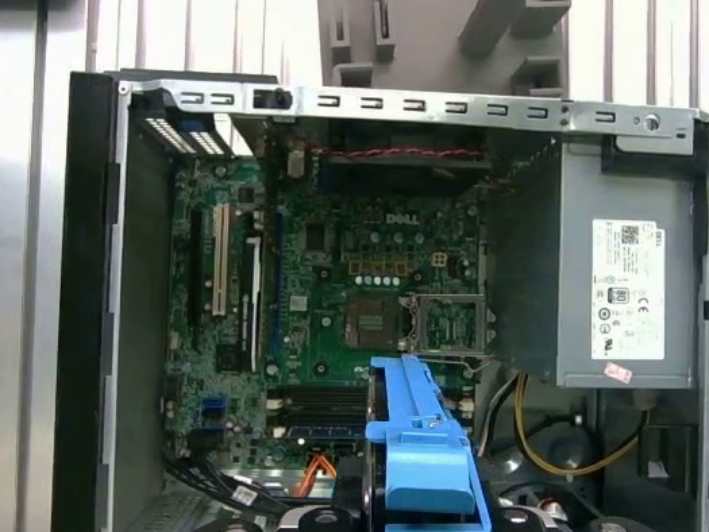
How much depth separates point (382, 486) from the grey power supply located at (623, 285)? No need to be exact. -> Approximately 171 millimetres.
How much depth separates point (188, 97) from point (126, 432)? No need to be exact. -> Approximately 65 millimetres.
How much depth separates point (615, 143) from point (318, 20)? No need to be exact. -> Approximately 171 millimetres.
How much depth separates point (351, 492) from point (253, 378)? No need to be exact. -> Approximately 288 millimetres.
Judging from the image, how far is the grey power supply located at (623, 285) from point (615, 143)? No need to be exact. -> Approximately 78 millimetres.
